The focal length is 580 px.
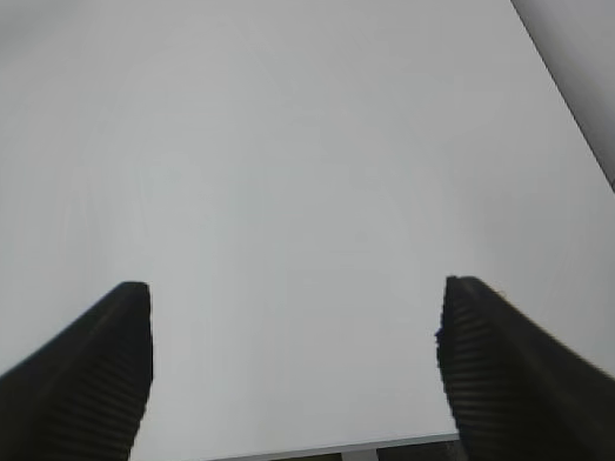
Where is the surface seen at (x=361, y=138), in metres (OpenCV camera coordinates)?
(0.043, -0.073, 0.454)

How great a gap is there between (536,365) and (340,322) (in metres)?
0.285

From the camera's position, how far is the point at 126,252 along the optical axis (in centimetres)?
38.8

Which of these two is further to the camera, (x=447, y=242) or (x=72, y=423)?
(x=447, y=242)

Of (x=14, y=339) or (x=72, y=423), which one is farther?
(x=14, y=339)

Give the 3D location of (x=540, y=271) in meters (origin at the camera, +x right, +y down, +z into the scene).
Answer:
(0.157, 0.027, 0.394)

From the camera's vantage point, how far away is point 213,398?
339 millimetres

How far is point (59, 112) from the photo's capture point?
0.453 m

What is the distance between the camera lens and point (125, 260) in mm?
385

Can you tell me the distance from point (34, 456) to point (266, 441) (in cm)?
27.1

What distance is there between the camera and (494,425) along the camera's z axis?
0.097 metres

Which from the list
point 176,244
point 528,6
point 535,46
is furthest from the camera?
point 528,6

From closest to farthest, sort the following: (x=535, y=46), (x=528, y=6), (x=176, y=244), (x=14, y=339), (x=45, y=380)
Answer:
1. (x=45, y=380)
2. (x=14, y=339)
3. (x=176, y=244)
4. (x=535, y=46)
5. (x=528, y=6)

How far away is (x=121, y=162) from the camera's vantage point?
429mm

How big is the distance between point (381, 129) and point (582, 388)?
0.395 metres

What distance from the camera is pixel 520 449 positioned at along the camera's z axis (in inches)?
3.43

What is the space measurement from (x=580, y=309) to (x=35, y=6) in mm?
517

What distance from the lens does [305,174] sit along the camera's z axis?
432 millimetres

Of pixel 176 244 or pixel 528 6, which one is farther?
pixel 528 6

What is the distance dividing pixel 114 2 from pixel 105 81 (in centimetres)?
10.6

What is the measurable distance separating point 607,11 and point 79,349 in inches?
20.43

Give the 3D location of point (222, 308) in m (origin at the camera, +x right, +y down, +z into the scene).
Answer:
(-0.054, 0.050, 0.370)

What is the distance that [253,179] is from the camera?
16.80 inches
